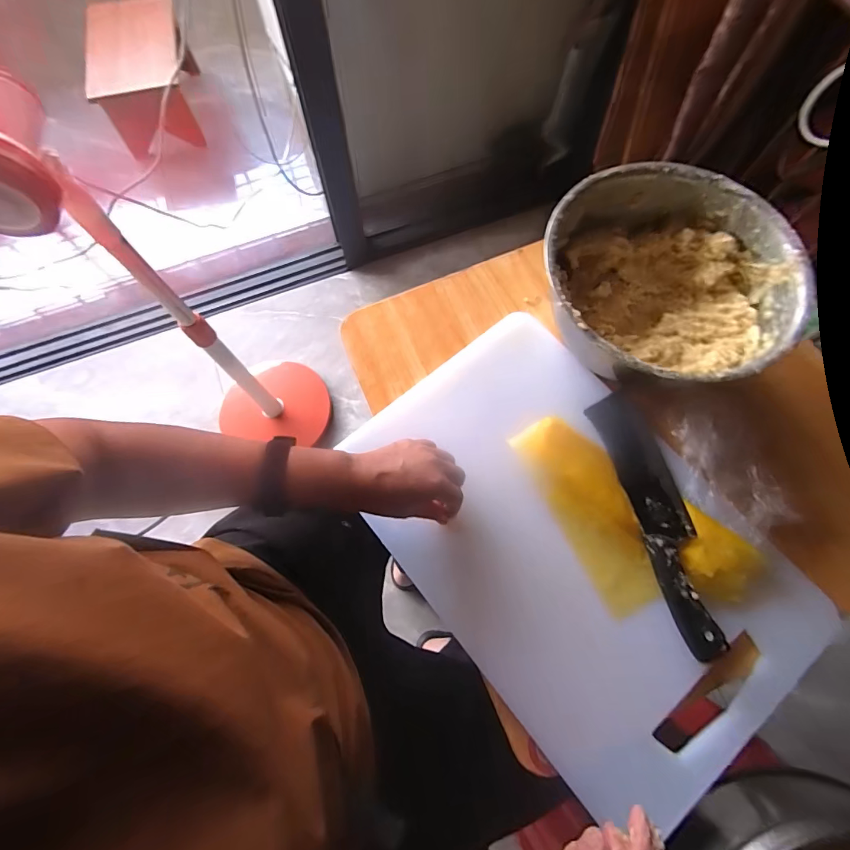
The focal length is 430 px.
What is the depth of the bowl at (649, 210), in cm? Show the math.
Endpoints: (546, 270), (814, 272)
True span ≈ 31.3 cm
Span in the image = √((814 − 546)² + (272 − 270)²) = 268 px
Depth = focal length × true span ÷ span in the image = 430 × 31.3 ÷ 268 = 50.2 cm
